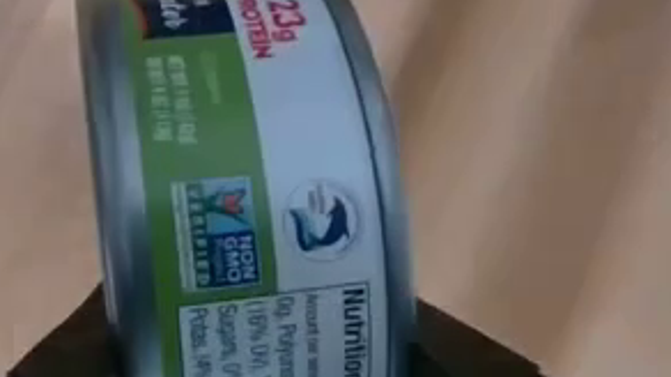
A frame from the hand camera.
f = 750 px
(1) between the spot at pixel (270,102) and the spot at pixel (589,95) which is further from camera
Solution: The spot at pixel (589,95)
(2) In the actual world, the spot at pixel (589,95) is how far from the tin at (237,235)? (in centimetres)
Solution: 17.6 centimetres
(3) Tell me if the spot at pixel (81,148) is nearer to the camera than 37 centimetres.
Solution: Yes
